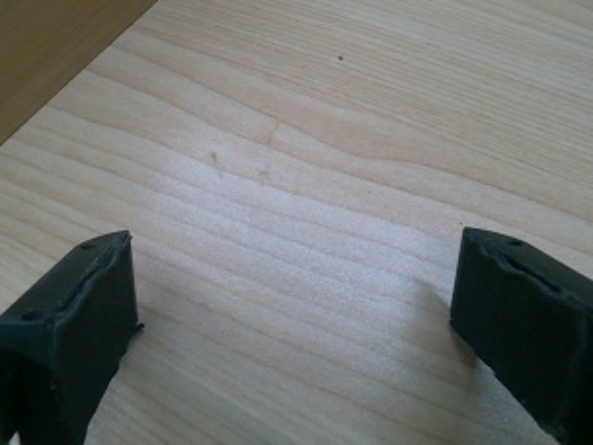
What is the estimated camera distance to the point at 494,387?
10.0cm

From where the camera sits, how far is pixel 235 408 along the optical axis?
9.2 cm

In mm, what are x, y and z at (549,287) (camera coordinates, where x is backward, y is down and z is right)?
(-69, 10, 39)

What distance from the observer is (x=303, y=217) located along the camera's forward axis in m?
0.117

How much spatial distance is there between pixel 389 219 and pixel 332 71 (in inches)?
2.32

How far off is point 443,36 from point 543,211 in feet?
0.247

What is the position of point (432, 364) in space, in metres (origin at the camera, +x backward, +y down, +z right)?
(-0.101, 0.033, 0.031)

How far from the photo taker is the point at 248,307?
10.3cm

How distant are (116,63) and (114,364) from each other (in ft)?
0.359

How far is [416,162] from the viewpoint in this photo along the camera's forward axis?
0.129 m

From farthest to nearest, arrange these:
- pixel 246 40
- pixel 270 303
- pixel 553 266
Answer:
pixel 246 40 → pixel 270 303 → pixel 553 266

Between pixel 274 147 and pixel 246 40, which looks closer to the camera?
pixel 274 147

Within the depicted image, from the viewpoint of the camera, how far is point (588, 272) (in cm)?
11.6

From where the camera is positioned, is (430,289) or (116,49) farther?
(116,49)

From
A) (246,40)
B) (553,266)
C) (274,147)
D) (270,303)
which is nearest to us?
(553,266)

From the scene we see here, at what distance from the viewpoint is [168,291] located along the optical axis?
10.3 centimetres

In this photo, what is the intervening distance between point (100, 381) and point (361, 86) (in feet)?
0.385

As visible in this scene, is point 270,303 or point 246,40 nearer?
point 270,303

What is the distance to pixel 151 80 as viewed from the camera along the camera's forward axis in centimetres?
13.8

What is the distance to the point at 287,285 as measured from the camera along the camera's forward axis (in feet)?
0.351

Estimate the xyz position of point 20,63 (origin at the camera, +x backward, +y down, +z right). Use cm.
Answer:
(-11.6, -4.6, -8.0)

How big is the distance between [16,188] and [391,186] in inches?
4.22

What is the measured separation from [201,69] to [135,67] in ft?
0.075
